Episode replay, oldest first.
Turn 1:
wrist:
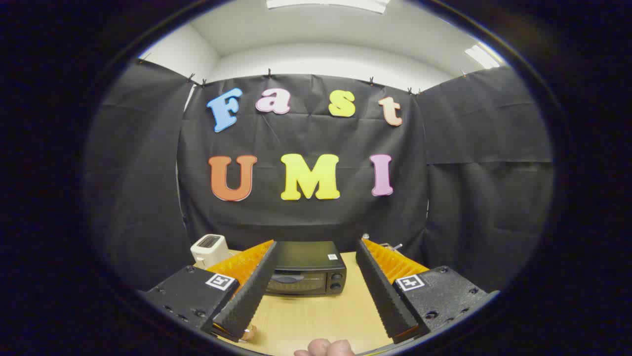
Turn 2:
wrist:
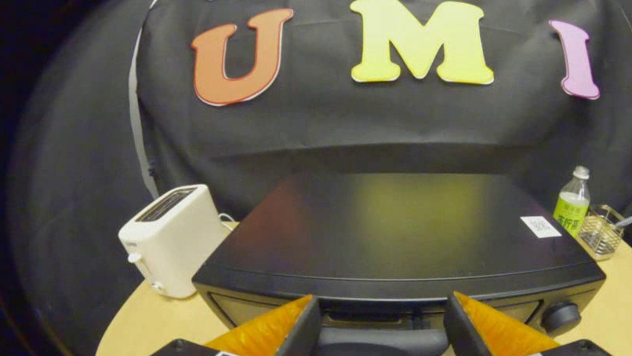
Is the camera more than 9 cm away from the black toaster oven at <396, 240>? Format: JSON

{"result": true}

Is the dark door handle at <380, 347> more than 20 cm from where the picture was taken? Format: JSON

{"result": false}

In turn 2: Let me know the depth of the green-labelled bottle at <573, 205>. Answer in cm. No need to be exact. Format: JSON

{"result_cm": 25}

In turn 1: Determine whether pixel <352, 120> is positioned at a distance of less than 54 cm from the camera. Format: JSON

{"result": false}

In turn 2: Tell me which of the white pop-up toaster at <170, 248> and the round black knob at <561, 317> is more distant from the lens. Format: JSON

{"result": "white pop-up toaster"}

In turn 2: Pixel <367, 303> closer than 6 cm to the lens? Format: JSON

{"result": false}

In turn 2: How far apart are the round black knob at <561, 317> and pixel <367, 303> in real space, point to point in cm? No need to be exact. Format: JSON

{"result_cm": 15}

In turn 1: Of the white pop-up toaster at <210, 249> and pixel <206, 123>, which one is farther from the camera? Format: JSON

{"result": "pixel <206, 123>"}

